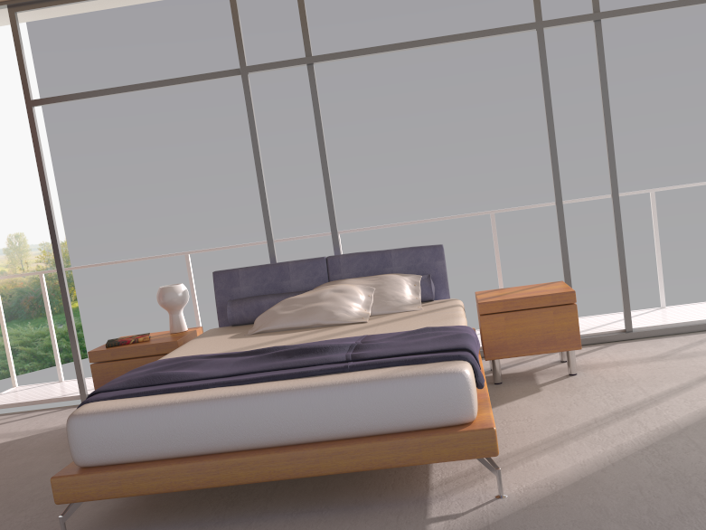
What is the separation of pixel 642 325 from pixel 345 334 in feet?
8.85

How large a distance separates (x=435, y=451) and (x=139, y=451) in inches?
51.2

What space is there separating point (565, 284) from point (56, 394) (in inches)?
167

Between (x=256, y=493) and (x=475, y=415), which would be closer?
(x=475, y=415)

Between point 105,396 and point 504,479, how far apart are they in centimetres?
189

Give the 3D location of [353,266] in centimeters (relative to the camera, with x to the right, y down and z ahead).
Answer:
(0, 1, 571)

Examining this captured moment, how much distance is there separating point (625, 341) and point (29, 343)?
21.3 metres

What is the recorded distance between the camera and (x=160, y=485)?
11.5 ft

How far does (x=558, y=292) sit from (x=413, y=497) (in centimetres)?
210

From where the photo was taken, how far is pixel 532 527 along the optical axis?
3006 millimetres

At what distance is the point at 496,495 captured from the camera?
3.37 meters

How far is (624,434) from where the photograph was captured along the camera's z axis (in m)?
3.89

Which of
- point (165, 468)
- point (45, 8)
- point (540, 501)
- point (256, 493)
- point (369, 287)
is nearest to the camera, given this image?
point (540, 501)

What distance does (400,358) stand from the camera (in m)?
3.61

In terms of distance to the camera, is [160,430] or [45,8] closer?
[160,430]

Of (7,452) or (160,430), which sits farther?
(7,452)

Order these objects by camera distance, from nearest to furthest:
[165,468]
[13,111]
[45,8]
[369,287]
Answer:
[165,468] < [369,287] < [45,8] < [13,111]

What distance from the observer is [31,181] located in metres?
24.1

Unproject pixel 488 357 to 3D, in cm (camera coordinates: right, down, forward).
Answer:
(88, 60, 518)

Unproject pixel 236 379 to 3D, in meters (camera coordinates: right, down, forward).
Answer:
(-0.54, 0.53, 3.71)

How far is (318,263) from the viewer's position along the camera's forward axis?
5.75m

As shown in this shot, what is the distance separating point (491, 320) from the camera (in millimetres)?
5152

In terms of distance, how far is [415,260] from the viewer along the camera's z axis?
18.6ft
